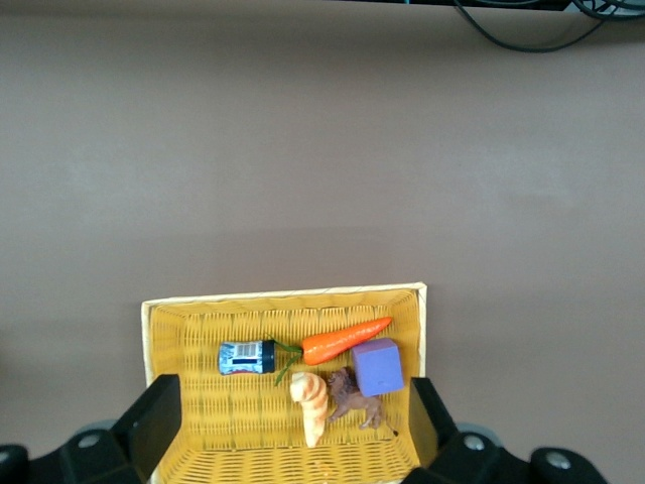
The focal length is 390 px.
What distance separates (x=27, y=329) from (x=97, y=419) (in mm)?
170

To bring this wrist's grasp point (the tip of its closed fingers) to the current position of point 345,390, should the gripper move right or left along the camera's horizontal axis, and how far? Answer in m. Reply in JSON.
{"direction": "right", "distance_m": 0.041}

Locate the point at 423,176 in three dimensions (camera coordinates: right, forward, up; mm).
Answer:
(154, 608, 104)

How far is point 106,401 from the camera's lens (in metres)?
0.58

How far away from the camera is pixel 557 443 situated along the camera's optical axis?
625 mm

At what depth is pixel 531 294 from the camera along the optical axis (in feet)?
2.04

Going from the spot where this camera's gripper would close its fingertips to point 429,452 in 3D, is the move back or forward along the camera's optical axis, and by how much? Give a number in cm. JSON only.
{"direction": "back", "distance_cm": 4.5}

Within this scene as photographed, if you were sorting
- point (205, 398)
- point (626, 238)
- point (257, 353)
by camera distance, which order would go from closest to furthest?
point (257, 353) < point (205, 398) < point (626, 238)

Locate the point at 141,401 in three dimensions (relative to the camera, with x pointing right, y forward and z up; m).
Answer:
(-0.060, 0.126, -0.051)

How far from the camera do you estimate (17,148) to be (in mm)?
567

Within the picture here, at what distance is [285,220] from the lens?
596mm

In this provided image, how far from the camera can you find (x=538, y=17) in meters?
0.61

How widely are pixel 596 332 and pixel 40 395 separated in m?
0.87

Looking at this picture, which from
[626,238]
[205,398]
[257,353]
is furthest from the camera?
[626,238]

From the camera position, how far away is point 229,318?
59.0 cm

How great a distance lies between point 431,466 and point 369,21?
0.64 metres

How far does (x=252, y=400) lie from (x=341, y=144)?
415 millimetres

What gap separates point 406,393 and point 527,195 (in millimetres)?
364

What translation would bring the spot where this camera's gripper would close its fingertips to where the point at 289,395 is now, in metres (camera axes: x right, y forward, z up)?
(-0.043, 0.435, -0.175)

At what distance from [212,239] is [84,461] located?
50.8 centimetres

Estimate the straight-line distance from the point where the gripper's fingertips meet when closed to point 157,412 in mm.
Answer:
57

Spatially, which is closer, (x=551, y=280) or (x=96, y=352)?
(x=96, y=352)

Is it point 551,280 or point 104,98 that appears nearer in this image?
point 104,98

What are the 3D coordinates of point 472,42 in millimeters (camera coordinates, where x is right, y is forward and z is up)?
(231, 606, 315)

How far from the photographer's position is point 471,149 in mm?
612

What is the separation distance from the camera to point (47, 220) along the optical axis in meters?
0.57

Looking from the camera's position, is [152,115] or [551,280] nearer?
[152,115]
